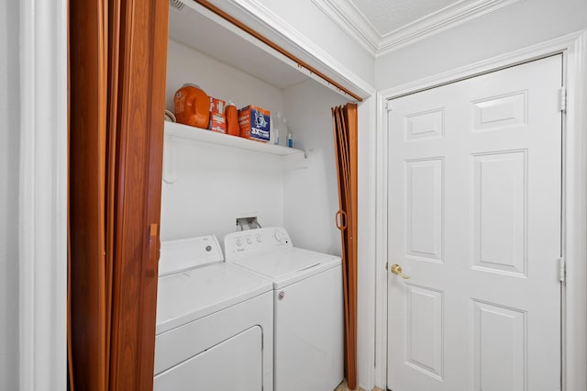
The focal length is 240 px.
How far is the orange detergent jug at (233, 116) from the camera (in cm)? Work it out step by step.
Edges: (231, 101), (233, 136)
True size ≈ 26.0 cm
Apparent size = √((233 − 231)² + (136 − 101)²) = 35 px
Distance from the camera = focal length × true size / apparent size = 240 × 26.0 / 35 = 178.3 cm
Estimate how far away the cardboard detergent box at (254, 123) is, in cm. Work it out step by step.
Edges: (255, 106), (255, 140)
True size ≈ 26.7 cm
Apparent size = 140 − 106 = 34 px
Distance from the camera = focal length × true size / apparent size = 240 × 26.7 / 34 = 188.5 cm
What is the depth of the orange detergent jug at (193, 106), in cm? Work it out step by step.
Edges: (191, 84), (191, 126)
True size ≈ 27.6 cm
Apparent size = 126 − 84 = 42 px
Distance from the camera = focal length × true size / apparent size = 240 × 27.6 / 42 = 157.7 cm
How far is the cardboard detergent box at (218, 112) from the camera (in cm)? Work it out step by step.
Edges: (218, 98), (216, 132)
True size ≈ 23.9 cm
Apparent size = √((218 − 216)² + (132 − 98)²) = 34 px
Distance from the camera = focal length × true size / apparent size = 240 × 23.9 / 34 = 168.7 cm
